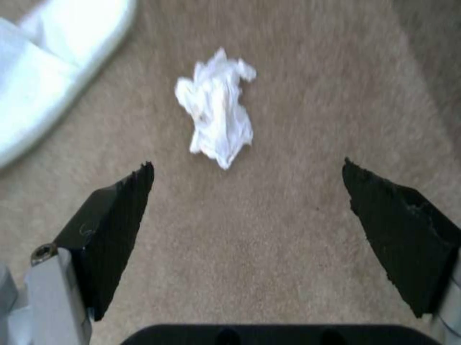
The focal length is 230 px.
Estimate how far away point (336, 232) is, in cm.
28.9
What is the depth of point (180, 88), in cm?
27.4
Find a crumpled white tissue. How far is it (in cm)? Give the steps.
Pixel: (216, 106)
Edge pixels: (181, 106), (246, 110)
Span in pixels = sqrt((246 - 181)^2 + (110 - 106)^2) = 65 px
True span: about 7.8 cm
Distance = focal length * true span / span in pixels = 230 * 7.8 / 65 = 27.6 cm
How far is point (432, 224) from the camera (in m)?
0.077
